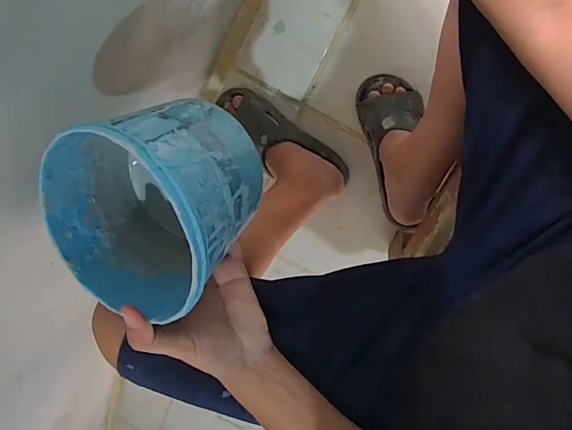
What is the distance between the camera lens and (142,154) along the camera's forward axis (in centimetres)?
27.0

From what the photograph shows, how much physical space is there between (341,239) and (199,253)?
638 millimetres

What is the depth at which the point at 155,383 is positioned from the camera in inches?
16.84

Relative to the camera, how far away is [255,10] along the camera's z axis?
776mm

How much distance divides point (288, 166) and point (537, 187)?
0.441 meters

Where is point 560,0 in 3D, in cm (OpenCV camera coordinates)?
(17.7, -13.8, 24.2)

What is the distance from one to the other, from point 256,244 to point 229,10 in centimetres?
41.1

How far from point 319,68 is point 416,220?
322 mm

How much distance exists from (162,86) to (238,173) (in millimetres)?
383

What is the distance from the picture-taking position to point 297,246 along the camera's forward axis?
944 mm

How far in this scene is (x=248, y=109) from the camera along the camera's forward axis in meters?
0.799

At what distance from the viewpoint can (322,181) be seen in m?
0.770

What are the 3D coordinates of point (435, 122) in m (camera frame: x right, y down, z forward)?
(0.183, -0.113, 0.546)

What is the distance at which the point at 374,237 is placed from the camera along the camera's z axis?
0.887 metres

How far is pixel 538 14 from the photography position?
25.6 centimetres

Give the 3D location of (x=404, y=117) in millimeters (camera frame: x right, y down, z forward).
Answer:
(187, -153, 708)

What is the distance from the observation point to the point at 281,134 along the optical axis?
31.10 inches
